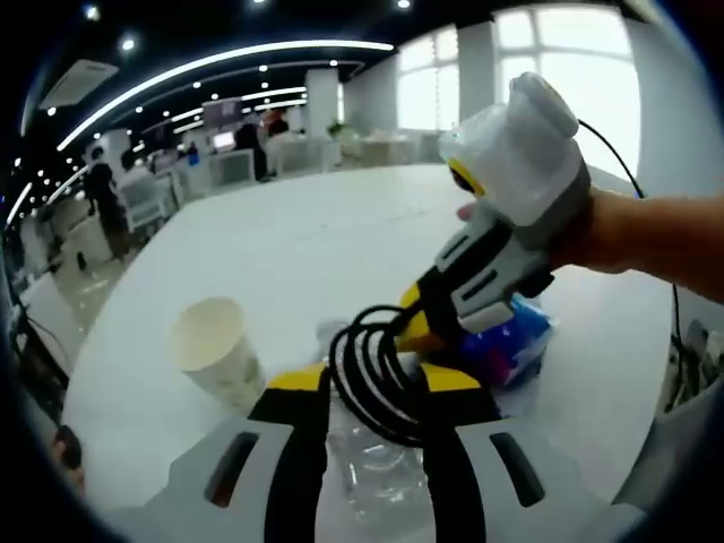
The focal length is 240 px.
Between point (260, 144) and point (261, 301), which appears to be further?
point (260, 144)

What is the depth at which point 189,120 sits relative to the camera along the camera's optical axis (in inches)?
145.29

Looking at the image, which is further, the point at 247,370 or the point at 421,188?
the point at 421,188

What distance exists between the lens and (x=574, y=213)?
8.9 cm

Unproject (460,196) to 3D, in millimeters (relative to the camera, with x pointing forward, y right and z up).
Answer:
(650, 262, 201)

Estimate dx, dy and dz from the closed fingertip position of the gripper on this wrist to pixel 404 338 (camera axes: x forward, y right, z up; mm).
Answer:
(38, 26, -1)

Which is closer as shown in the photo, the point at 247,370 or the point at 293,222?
the point at 247,370

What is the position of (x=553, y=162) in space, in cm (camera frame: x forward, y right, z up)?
(7.8, 8.2, 4.6)

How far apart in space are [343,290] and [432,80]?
3.936 m

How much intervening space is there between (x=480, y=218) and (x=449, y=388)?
0.420 feet

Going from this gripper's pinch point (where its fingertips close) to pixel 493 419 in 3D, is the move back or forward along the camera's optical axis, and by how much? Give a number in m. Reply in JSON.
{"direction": "back", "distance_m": 0.065}

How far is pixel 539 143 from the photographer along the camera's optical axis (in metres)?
0.077

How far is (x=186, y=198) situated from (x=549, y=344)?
4.265 m

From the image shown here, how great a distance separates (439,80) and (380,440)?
3963 millimetres

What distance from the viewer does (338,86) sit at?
4.496m

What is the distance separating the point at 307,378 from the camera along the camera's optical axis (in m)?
0.090

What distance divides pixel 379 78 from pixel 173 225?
16.890 feet

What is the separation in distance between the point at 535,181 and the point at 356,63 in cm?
597.4

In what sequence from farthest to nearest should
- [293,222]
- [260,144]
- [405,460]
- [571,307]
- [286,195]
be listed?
1. [260,144]
2. [286,195]
3. [293,222]
4. [571,307]
5. [405,460]

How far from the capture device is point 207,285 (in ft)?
1.010

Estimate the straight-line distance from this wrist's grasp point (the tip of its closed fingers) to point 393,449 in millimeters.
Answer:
83

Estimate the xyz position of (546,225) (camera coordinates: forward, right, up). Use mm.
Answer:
(95, 87, 19)

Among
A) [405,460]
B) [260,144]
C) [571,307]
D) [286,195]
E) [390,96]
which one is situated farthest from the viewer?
[390,96]

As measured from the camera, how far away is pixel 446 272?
17.1 centimetres

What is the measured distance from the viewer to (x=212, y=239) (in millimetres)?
453

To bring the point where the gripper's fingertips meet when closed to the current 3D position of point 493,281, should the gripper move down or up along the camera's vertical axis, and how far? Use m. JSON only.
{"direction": "up", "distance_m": 0.041}

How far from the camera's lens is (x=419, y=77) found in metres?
3.018
